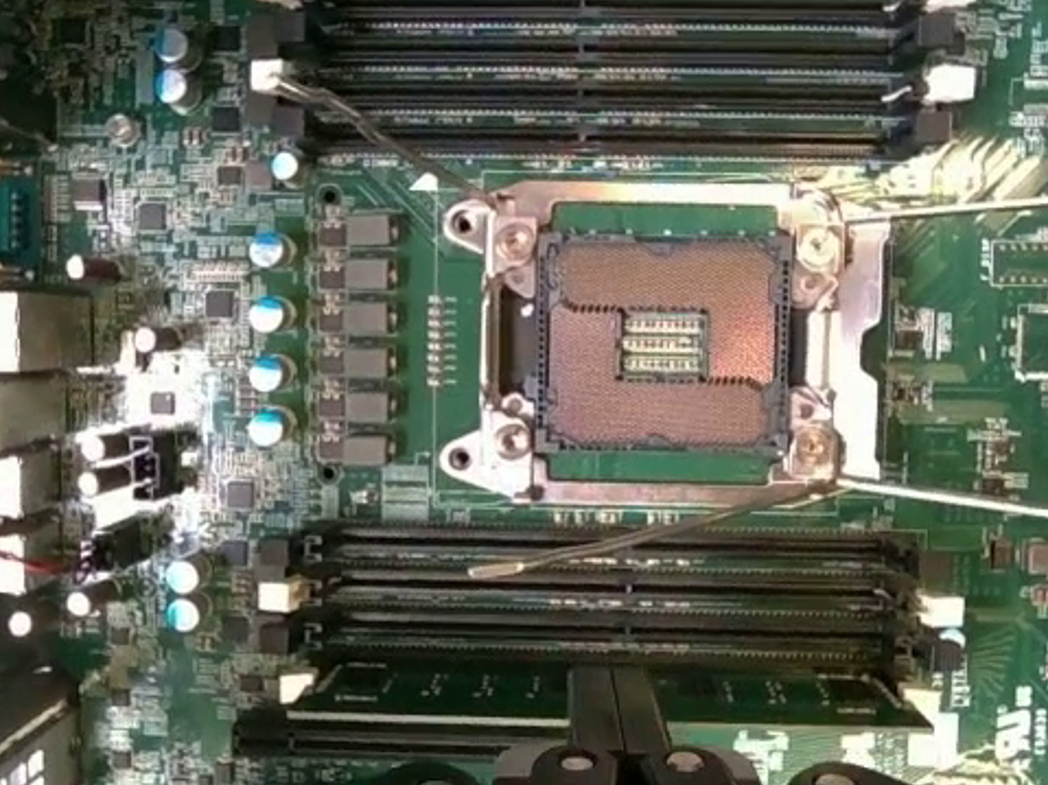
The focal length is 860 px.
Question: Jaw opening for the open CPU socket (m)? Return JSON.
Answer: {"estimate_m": 0.086}

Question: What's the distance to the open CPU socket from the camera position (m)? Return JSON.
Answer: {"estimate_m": 0.204}

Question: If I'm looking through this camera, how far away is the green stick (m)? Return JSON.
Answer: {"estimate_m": 0.191}

